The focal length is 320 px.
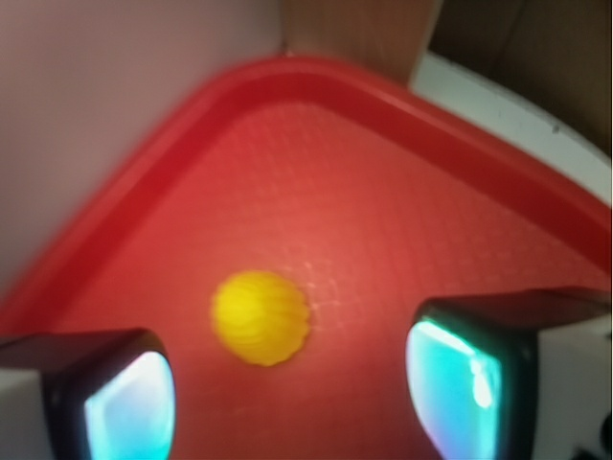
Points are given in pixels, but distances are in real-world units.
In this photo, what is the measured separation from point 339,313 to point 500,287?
0.065 m

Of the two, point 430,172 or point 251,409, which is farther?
point 430,172

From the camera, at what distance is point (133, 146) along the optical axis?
13.9cm

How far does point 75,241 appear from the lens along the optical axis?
0.125 meters

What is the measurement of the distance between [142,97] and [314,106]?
0.079 meters

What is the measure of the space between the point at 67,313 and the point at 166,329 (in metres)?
0.046

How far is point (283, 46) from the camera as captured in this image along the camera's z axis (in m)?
0.171

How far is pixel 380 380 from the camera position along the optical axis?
113mm

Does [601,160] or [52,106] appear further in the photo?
[601,160]

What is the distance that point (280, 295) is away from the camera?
9.7cm

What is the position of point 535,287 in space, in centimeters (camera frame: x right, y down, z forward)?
(9.8, 2.1, 12.0)

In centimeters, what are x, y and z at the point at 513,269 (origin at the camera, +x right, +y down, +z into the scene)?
(9.0, 1.4, 12.3)

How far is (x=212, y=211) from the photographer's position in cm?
14.1

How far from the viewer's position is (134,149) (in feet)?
0.455

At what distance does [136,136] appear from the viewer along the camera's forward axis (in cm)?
13.8

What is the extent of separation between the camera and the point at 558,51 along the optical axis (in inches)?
5.10

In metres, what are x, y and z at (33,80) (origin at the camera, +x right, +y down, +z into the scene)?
(-0.090, -0.054, 0.101)

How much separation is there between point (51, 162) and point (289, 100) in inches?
4.24

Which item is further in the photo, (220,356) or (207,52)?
(207,52)

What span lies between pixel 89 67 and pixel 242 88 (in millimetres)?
63

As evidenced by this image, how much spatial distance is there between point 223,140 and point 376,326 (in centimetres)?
10.8
